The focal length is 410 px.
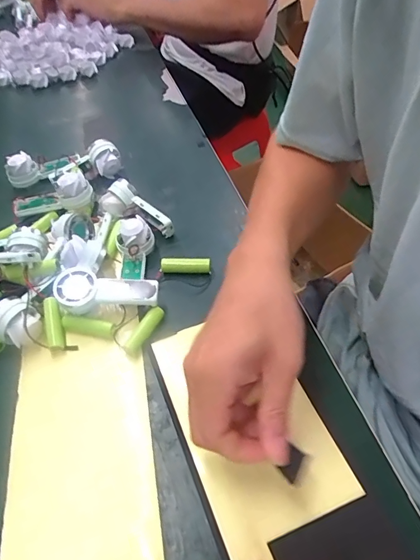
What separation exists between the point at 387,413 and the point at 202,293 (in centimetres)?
21.1

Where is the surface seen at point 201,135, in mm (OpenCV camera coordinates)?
(-13, -200, 567)

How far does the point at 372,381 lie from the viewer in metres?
0.408

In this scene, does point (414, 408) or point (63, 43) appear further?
point (63, 43)

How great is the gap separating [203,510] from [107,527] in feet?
0.221

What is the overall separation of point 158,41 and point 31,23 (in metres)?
0.308

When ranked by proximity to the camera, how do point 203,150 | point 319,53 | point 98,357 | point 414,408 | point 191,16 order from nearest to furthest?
1. point 319,53
2. point 414,408
3. point 98,357
4. point 203,150
5. point 191,16

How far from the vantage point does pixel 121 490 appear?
0.957 feet

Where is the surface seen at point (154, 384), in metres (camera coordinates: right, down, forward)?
(-0.047, 0.088, 0.343)

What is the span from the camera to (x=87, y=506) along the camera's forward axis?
28.5 cm

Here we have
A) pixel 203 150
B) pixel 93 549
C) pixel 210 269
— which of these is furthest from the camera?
pixel 203 150

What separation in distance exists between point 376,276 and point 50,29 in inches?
29.11

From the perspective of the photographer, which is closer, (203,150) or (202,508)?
(202,508)

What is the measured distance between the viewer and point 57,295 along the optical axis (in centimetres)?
36.4

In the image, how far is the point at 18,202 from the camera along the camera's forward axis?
0.466 meters

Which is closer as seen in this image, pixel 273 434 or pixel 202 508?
pixel 273 434

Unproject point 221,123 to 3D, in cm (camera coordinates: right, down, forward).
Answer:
(2.7, -38.8, 101.8)

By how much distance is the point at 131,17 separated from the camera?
740 mm

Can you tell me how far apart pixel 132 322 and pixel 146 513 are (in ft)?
0.519

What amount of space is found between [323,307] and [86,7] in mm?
705

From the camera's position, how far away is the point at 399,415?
38.1 cm

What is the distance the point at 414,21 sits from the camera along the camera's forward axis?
228 mm

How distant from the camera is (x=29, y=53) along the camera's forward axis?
0.718m
